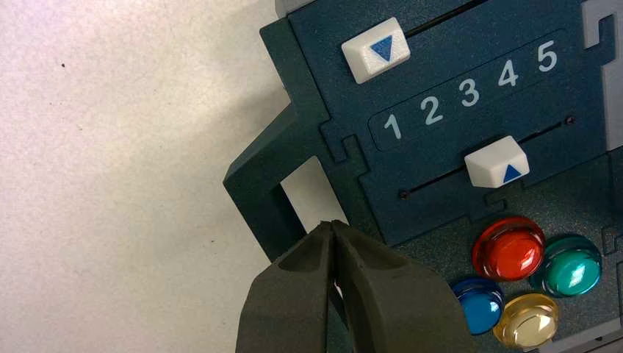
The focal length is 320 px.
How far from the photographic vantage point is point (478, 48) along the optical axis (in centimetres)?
11.2

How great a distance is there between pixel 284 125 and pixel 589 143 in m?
0.127

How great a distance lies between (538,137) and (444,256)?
0.208 feet

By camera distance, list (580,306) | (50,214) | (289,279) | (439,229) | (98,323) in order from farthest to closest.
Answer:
1. (98,323)
2. (50,214)
3. (580,306)
4. (439,229)
5. (289,279)

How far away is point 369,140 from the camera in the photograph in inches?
4.75

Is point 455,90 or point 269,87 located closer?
point 455,90

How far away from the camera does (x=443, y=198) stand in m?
0.133

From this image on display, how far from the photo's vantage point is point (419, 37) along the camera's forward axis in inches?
4.28

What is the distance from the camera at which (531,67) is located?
0.117 meters

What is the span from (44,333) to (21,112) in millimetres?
170

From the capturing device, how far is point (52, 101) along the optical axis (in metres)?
0.184

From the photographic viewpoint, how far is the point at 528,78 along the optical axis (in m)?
0.119

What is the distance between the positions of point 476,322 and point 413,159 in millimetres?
89

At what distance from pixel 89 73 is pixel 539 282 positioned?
26.3 cm

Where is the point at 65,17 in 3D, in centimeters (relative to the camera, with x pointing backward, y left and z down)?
(-17.0, 13.3, -8.7)

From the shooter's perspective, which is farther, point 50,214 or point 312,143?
point 50,214

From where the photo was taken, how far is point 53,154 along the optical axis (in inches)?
7.64

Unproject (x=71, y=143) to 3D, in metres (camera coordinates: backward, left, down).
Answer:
(-0.193, 0.147, -0.021)

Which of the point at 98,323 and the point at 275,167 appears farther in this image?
the point at 98,323

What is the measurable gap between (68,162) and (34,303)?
0.117 meters

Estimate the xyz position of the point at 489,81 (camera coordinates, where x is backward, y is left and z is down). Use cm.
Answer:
(-11.7, -6.6, -3.6)

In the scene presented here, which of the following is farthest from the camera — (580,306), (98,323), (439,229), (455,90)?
(98,323)

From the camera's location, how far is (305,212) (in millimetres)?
232
